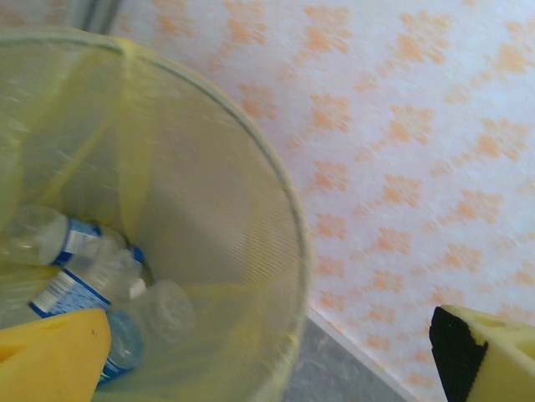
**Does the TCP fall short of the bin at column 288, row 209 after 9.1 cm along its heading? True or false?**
True

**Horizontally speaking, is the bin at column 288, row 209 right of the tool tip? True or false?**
True

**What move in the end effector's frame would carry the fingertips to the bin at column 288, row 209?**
Right: 1.8 cm, down: 5.9 cm, forward: 18.6 cm

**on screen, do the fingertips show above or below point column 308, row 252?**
Below

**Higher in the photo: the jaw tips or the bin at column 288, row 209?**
The bin at column 288, row 209

